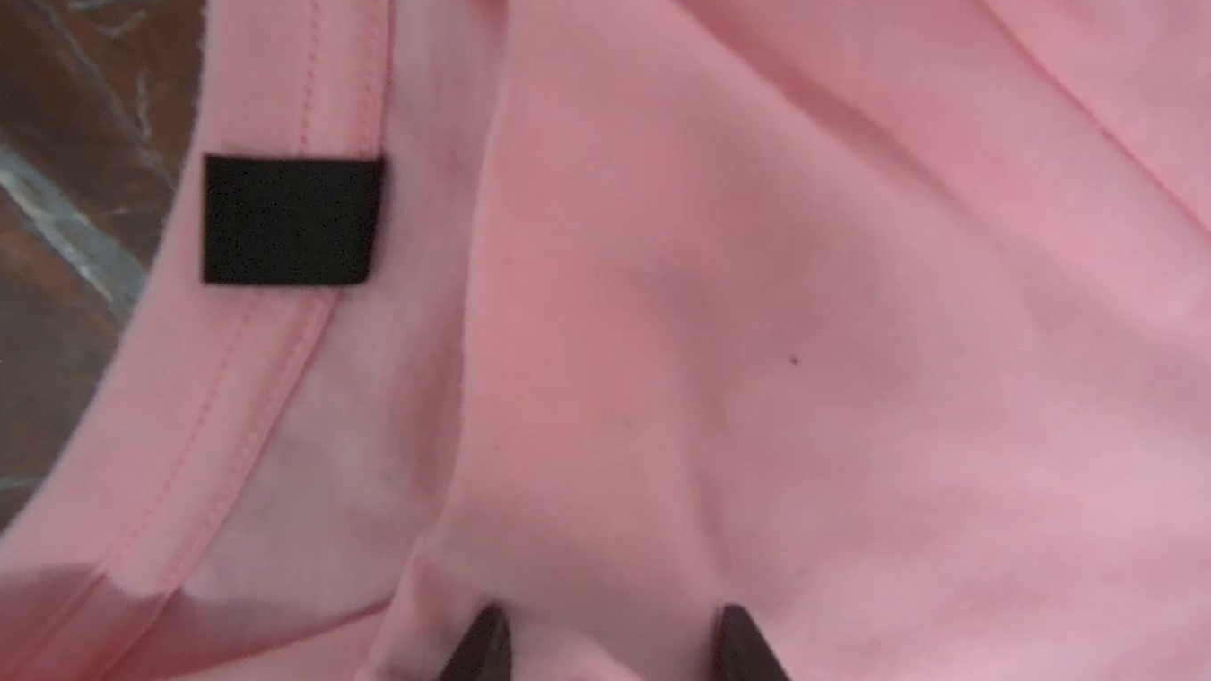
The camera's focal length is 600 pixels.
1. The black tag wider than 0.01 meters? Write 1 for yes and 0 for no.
1
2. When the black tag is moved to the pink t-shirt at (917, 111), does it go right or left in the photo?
right
